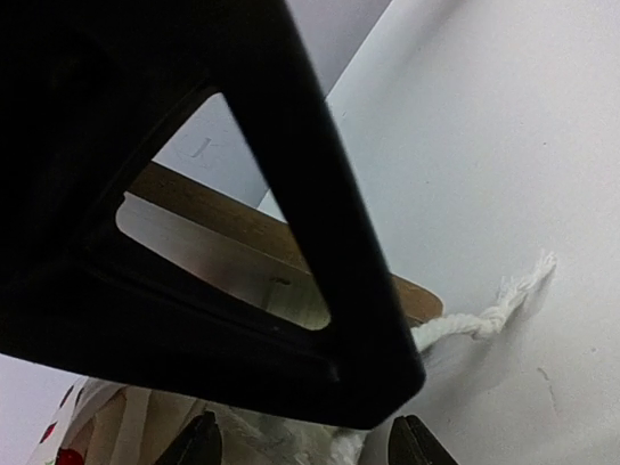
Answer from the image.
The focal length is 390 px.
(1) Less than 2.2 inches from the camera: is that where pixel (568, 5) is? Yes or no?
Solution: No
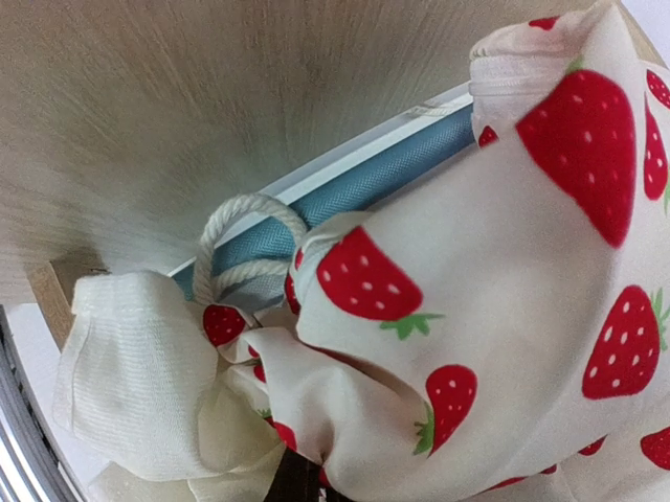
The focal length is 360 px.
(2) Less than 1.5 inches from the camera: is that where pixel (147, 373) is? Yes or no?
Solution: No
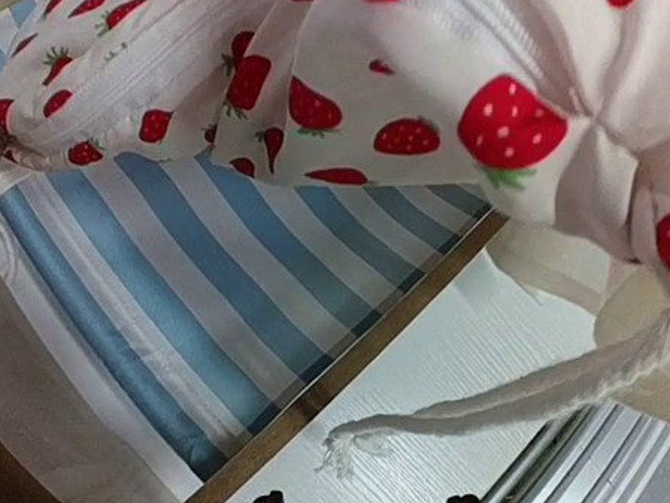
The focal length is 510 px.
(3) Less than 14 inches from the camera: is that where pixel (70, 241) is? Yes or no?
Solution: Yes
